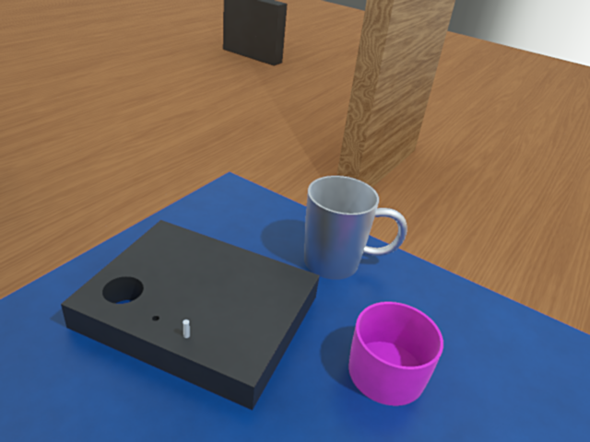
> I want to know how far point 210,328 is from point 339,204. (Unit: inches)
9.0
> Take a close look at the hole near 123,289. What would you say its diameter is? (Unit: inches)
1.5
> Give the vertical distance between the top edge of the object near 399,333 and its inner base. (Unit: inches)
2.1
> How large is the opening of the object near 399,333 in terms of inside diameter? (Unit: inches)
2.9
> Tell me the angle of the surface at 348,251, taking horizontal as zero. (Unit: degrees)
86
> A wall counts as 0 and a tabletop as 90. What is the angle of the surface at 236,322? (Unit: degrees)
90
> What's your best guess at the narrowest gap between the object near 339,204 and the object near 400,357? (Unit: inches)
3.5
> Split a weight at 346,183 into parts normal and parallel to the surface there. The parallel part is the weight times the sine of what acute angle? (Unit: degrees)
88
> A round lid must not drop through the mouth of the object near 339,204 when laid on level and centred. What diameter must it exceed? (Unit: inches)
3.0
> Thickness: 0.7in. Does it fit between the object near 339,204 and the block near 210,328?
yes
